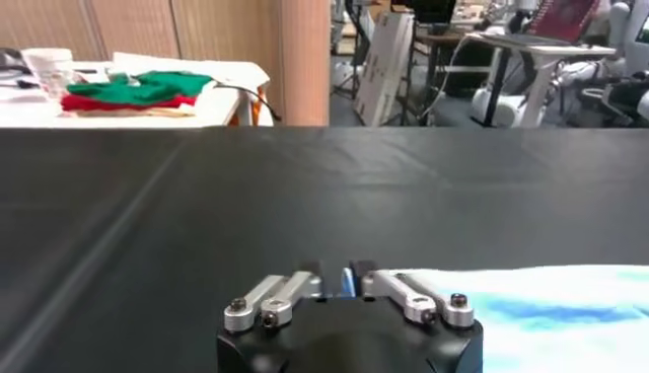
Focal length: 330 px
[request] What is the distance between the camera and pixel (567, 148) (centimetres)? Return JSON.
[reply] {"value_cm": 50.2}
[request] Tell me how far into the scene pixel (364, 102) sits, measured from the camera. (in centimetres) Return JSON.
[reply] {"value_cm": 293.4}
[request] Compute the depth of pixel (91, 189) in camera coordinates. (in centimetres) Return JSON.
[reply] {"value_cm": 38.4}
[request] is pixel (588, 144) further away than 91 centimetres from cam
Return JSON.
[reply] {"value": false}
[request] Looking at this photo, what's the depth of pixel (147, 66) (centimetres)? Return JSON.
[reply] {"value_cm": 72.1}
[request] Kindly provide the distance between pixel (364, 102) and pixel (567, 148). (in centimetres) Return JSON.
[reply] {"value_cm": 252.7}
